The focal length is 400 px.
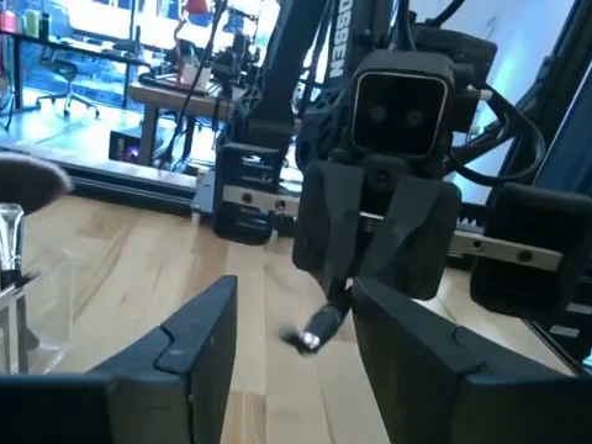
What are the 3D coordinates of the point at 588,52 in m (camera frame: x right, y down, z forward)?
(0.346, -0.201, 0.503)

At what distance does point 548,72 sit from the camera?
20.17 inches

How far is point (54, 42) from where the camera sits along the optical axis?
3.352 m

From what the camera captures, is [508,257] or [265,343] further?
[265,343]

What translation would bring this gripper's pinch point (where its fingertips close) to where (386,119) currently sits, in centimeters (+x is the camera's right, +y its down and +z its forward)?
(4.5, -7.3, 9.9)

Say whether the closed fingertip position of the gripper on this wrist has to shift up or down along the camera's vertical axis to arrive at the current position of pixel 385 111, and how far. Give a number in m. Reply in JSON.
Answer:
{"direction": "up", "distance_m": 0.076}

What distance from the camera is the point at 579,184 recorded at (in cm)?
259.1

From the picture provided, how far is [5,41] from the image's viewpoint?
3.438m

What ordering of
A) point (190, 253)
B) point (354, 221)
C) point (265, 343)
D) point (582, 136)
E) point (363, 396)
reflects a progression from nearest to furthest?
point (354, 221) < point (363, 396) < point (265, 343) < point (190, 253) < point (582, 136)

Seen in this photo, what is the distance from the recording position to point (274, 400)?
287 mm

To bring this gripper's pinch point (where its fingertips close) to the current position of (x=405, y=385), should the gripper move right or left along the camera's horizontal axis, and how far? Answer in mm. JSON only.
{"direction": "right", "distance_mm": 20}

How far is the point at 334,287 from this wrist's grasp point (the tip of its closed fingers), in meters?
0.054

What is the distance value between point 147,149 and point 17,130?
227.9 cm

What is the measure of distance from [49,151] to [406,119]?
25.99 inches

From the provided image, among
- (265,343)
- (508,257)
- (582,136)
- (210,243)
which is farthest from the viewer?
(582,136)

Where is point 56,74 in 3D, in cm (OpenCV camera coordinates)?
(-240.6, -148.2, 380.0)

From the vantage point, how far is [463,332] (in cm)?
7.5

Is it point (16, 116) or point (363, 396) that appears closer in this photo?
point (363, 396)

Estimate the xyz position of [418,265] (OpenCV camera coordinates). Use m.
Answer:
(0.056, 0.020, 0.190)

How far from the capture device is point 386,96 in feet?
0.670

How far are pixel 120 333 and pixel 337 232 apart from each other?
0.736ft

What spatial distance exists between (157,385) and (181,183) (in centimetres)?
62.8

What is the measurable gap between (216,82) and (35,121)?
2.842 meters

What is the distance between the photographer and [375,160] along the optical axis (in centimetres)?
20.7

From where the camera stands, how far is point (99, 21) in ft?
11.366

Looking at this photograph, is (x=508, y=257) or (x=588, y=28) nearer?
(x=508, y=257)

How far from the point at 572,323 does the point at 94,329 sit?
26.72 inches
